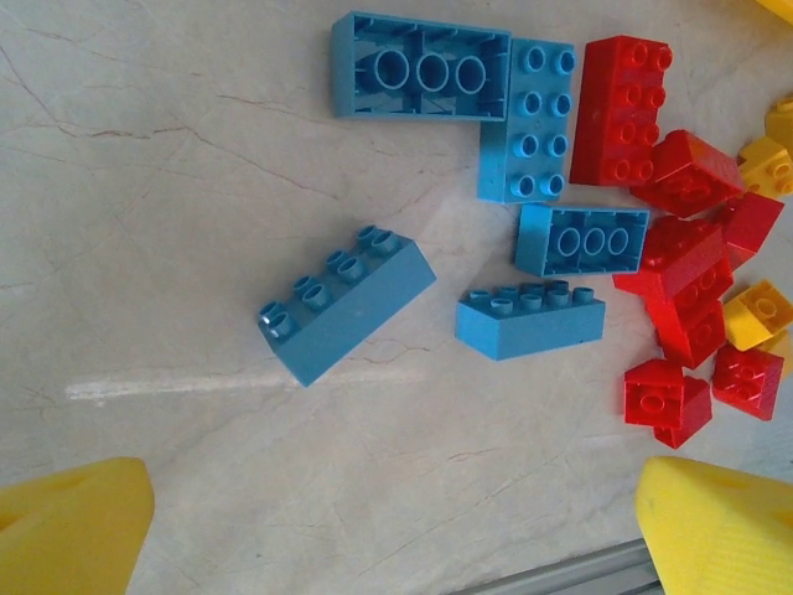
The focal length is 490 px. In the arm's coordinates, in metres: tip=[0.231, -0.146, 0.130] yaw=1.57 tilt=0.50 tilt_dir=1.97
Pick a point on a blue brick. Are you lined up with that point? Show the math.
Blue brick: at (337, 306)
Where the gripper would land: (279, 345)
Offset right in the image ≈ 0.021 m
Offset up in the image ≈ 0.011 m
Image right, in the arm's axes = (cos(yaw), sin(yaw)) = (cos(1.57), sin(1.57)) = (0.001, 1.000)
Image up, in the arm's axes = (-sin(yaw), cos(yaw)) = (-1.000, 0.001)
Move = offset right × image right + offset up × image up = 0.021 × (0.001, 1.000) + 0.011 × (-1.000, 0.001) = (-0.011, 0.021) m
Target = tip + move = (0.231, -0.146) + (-0.011, 0.021) = (0.220, -0.125) m
Distance to move = √((-0.011)² + 0.021²) = 0.024 m
Lined up (within 0.02 m)? 0.024 ≥ 0.02, so no
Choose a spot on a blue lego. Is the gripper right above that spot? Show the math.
Blue lego: at (398, 67)
Where the gripper would land: (279, 345)
Offset right in the image ≈ 0.050 m
Offset up in the image ≈ 0.092 m
Image right, in the arm's axes = (cos(yaw), sin(yaw)) = (cos(1.57), sin(1.57)) = (0.001, 1.000)
Image up, in the arm's axes = (-sin(yaw), cos(yaw)) = (-1.000, 0.001)
Move = offset right × image right + offset up × image up = 0.050 × (0.001, 1.000) + 0.092 × (-1.000, 0.001) = (-0.092, 0.050) m
Target = tip + move = (0.231, -0.146) + (-0.092, 0.050) = (0.139, -0.096) m
Distance to move = √((-0.092)² + 0.050²) = 0.105 m
Lined up (within 0.02 m)? 0.105 ≥ 0.02, so no
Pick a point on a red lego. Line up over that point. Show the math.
Red lego: at (623, 96)
Where the gripper would land: (279, 345)
Offset right in the image ≈ 0.157 m
Offset up in the image ≈ 0.087 m
Image right, in the arm's axes = (cos(yaw), sin(yaw)) = (cos(1.57), sin(1.57)) = (0.001, 1.000)
Image up, in the arm's axes = (-sin(yaw), cos(yaw)) = (-1.000, 0.001)
Move = offset right × image right + offset up × image up = 0.157 × (0.001, 1.000) + 0.087 × (-1.000, 0.001) = (-0.087, 0.157) m
Target = tip + move = (0.231, -0.146) + (-0.087, 0.157) = (0.144, 0.011) m
Distance to move = √((-0.087)² + 0.157²) = 0.179 m
Lined up to begin with (within 0.02 m)? 0.179 ≥ 0.02, so no
